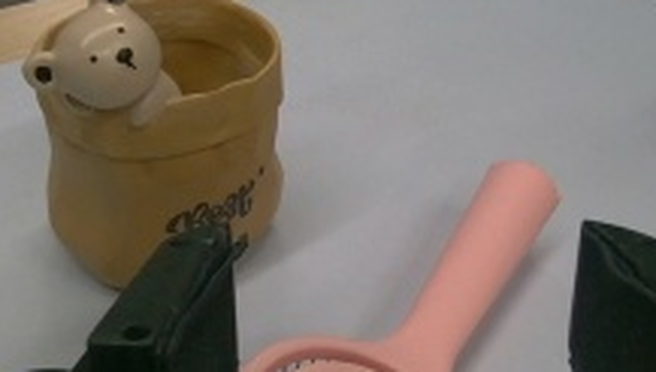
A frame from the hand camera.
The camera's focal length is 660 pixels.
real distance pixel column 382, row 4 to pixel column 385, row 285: 9.5 inches.
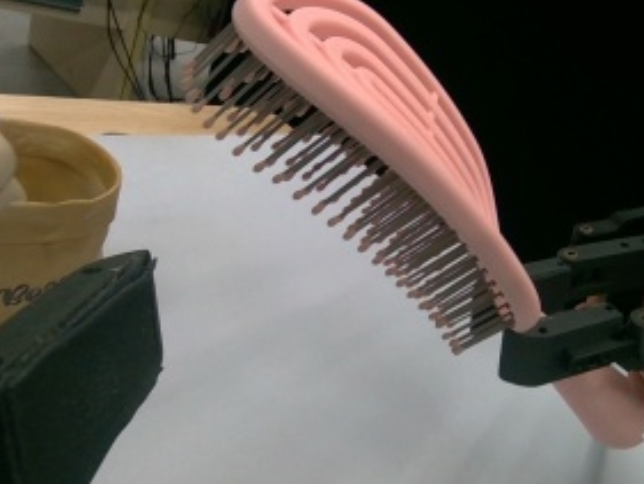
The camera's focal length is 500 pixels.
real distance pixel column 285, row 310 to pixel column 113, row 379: 9.9 inches.
